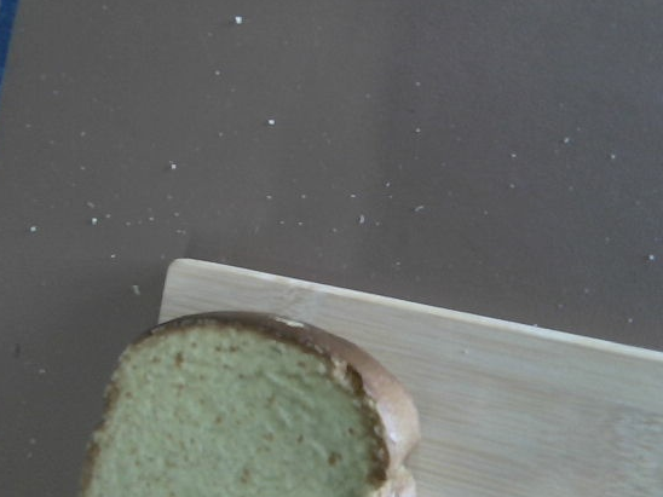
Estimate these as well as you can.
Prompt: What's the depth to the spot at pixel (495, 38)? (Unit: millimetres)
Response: approximately 199 mm

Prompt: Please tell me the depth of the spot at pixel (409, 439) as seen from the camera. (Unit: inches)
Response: approximately 6.5 in

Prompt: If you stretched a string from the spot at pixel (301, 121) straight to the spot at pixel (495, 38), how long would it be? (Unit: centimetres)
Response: approximately 7.5 cm

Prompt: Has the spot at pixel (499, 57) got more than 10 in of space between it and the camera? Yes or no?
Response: no

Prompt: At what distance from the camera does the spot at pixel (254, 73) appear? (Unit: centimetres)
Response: approximately 21.8 cm

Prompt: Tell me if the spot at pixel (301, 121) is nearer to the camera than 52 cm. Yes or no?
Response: yes

